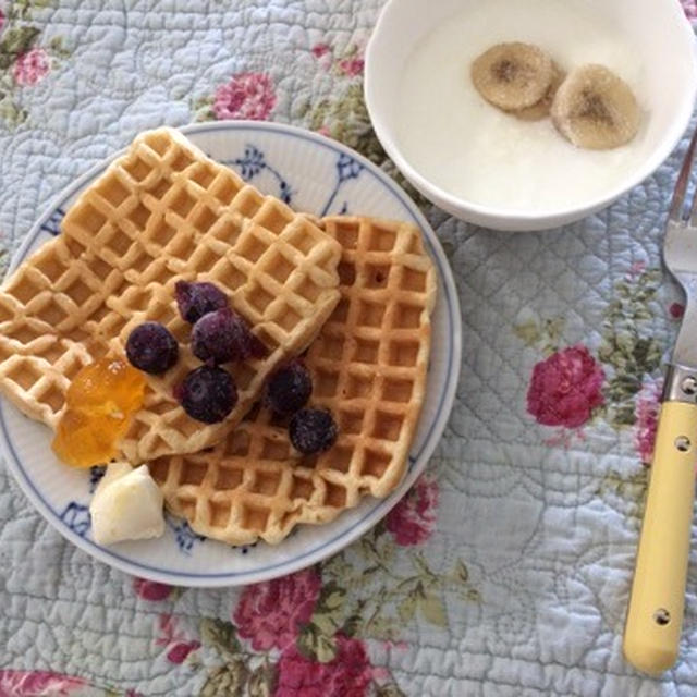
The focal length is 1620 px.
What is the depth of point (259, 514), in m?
0.570
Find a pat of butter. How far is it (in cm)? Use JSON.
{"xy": [126, 505], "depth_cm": 55.9}
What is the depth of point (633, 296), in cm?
60.5
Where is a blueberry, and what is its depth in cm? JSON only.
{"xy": [222, 338], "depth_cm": 55.4}
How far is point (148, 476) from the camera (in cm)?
56.8
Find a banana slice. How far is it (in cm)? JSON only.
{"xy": [596, 109], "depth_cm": 58.9}
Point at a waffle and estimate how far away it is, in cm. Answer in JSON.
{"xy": [343, 383], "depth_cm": 58.2}
